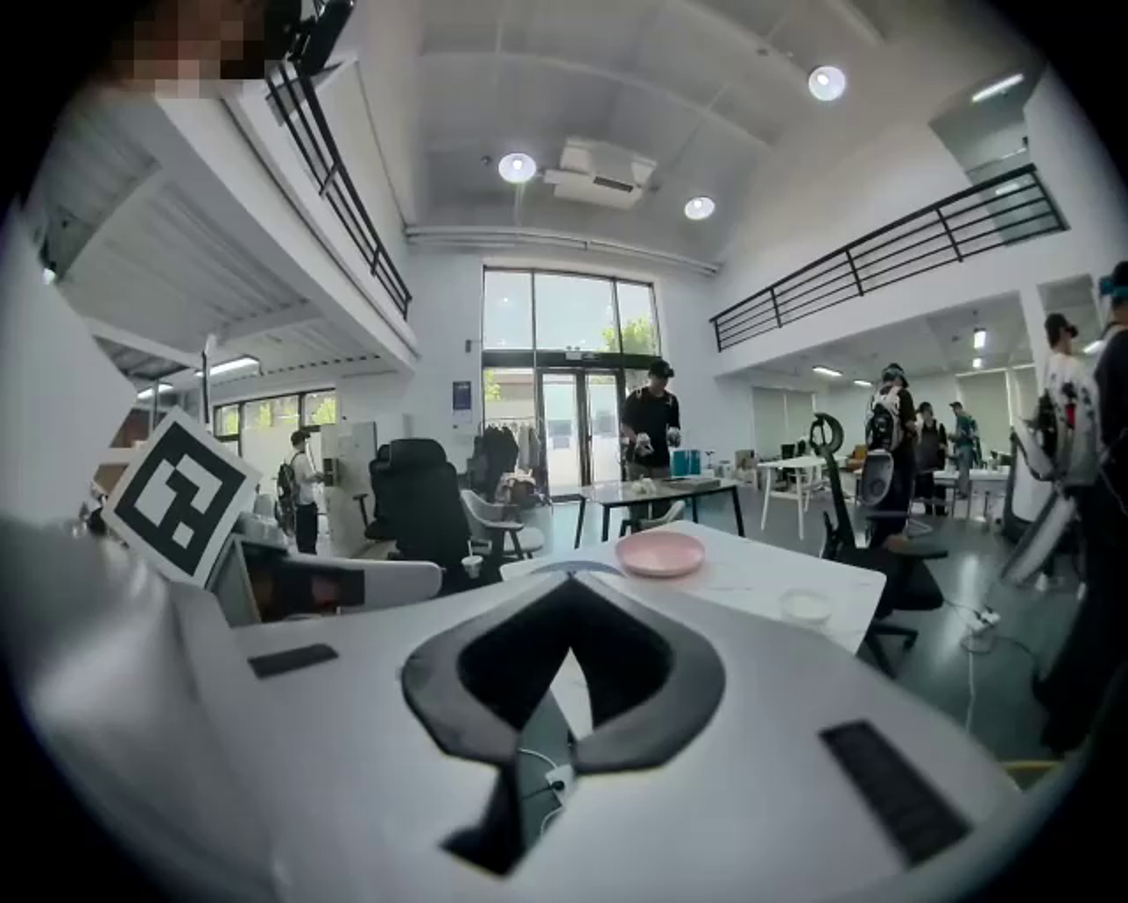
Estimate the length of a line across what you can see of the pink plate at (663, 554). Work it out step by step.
Actual size ~ 23.8 cm
Edge pixels: (615, 553), (704, 553)
Size in the image = 704 - 615 = 89 px
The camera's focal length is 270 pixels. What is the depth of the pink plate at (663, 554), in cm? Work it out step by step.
Distance = focal length * actual size / size in the image = 270 * 23.8 / 89 = 72.2 cm
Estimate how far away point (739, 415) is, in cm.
516.9
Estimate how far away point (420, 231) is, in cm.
327.1
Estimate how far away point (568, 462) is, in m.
4.685
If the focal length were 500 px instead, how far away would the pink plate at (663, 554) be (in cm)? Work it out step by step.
Distance = focal length * actual size / size in the image = 500 * 23.8 / 89 = 133.7 cm
